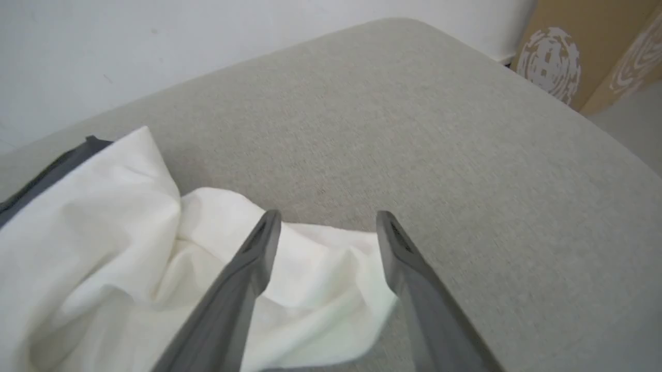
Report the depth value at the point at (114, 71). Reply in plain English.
In camera coordinates, the point at (114, 71) has a depth of 18.0 in.

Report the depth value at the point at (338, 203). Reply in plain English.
In camera coordinates, the point at (338, 203) has a depth of 9.0 in.

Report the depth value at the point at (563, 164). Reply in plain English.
In camera coordinates, the point at (563, 164) has a depth of 8.4 in.

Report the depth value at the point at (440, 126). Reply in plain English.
In camera coordinates, the point at (440, 126) has a depth of 10.5 in.

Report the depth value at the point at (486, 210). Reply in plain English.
In camera coordinates, the point at (486, 210) has a depth of 8.1 in.

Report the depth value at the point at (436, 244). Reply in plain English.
In camera coordinates, the point at (436, 244) has a depth of 7.6 in.

